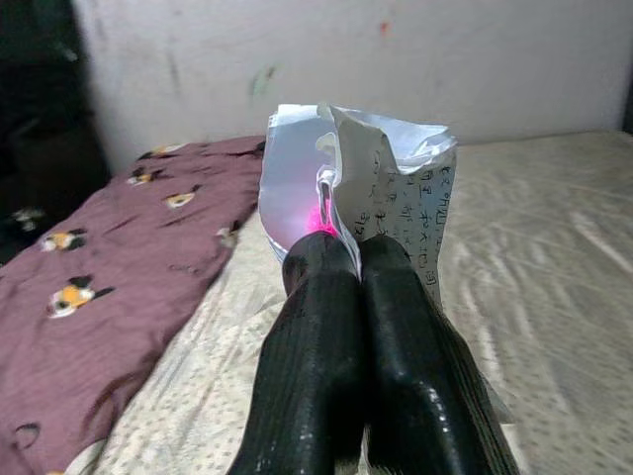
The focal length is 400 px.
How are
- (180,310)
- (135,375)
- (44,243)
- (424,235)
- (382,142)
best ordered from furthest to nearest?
(44,243), (180,310), (135,375), (424,235), (382,142)

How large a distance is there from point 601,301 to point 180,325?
68.9cm

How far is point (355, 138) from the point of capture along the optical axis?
4.32 inches

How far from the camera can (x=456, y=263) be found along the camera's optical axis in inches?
29.57

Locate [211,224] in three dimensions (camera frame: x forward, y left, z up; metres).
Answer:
(0.984, 0.253, 0.026)

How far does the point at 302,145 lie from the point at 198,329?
2.122 ft

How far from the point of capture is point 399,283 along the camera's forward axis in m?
0.07

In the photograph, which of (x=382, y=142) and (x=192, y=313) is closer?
(x=382, y=142)

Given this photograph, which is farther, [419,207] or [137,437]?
[137,437]

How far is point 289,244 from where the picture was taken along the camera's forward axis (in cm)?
11.1

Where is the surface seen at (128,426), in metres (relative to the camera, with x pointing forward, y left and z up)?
(0.552, 0.256, -0.262)

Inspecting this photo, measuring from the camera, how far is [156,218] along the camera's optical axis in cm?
107.0

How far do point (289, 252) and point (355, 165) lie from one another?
3.0cm

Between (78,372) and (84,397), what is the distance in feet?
0.23

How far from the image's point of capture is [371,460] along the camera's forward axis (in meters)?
0.07

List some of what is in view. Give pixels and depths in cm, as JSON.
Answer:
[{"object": "crumpled silvery wrapper", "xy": [381, 182], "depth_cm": 11.8}]

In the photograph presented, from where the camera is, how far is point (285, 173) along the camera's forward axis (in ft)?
0.39

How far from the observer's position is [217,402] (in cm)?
56.3
